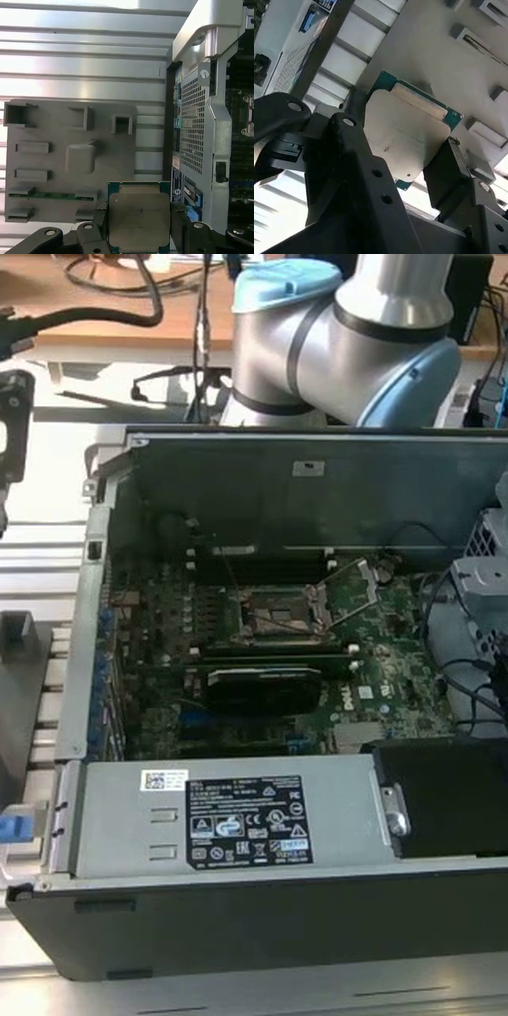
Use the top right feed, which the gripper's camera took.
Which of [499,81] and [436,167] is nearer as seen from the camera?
[436,167]

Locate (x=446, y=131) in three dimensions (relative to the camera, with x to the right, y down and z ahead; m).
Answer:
(0.031, 0.002, 0.140)

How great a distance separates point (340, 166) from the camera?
9.1 centimetres

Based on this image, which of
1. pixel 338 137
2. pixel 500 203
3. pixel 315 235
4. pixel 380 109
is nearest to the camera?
pixel 315 235

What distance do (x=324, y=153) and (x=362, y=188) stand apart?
0.103 ft

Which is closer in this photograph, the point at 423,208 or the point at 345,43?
the point at 345,43

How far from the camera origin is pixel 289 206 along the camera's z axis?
1.475 feet

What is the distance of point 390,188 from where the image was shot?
0.270 ft

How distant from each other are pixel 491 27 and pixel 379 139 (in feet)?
0.81

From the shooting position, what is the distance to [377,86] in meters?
0.13

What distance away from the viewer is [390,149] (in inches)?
5.64

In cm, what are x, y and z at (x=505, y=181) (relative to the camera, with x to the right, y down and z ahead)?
(17.9, 7.9, 42.4)

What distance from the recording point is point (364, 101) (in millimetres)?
136

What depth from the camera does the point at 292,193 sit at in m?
0.44

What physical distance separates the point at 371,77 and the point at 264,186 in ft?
0.76

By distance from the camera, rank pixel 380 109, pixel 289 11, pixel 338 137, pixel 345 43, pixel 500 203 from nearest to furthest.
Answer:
1. pixel 338 137
2. pixel 380 109
3. pixel 289 11
4. pixel 345 43
5. pixel 500 203

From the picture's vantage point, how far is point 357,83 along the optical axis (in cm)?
35.7

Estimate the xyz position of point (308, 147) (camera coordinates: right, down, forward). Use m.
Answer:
(-0.025, 0.007, 0.103)

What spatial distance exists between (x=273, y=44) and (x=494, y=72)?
259 mm

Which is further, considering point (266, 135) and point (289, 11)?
point (289, 11)

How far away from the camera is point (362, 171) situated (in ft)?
0.27

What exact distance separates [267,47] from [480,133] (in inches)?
10.88

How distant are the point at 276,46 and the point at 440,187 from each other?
0.12 meters
